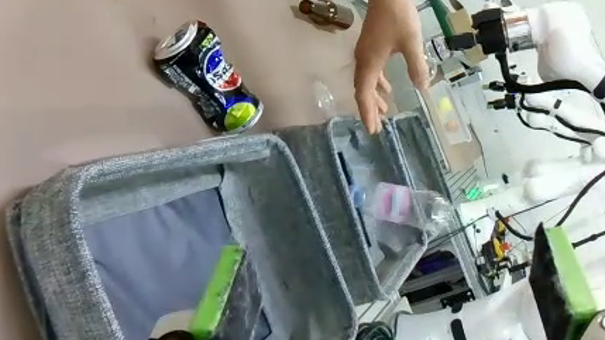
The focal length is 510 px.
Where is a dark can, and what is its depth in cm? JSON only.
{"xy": [209, 78], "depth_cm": 52.4}
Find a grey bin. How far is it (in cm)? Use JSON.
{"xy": [40, 217], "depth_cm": 27.5}
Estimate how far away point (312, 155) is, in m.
0.565
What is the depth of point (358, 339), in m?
0.911
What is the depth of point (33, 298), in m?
0.282
